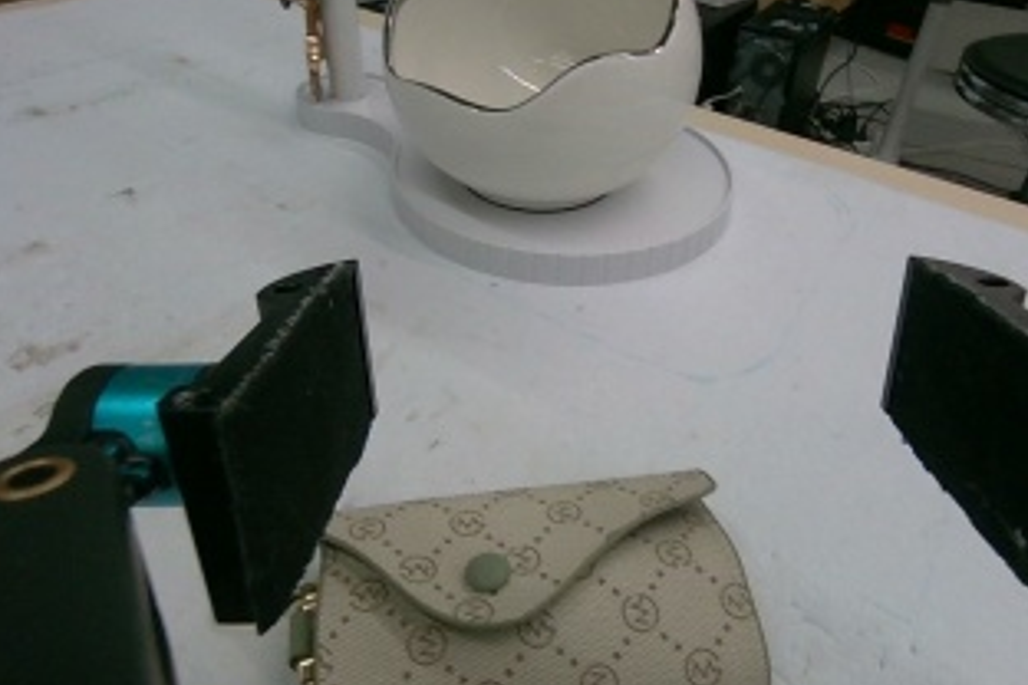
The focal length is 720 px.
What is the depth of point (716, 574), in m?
0.171
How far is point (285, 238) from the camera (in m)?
0.313
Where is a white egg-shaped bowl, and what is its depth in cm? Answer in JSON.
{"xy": [542, 41], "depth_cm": 35.0}
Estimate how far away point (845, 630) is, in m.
0.189
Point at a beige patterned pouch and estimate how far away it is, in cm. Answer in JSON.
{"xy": [532, 610], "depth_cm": 15.4}
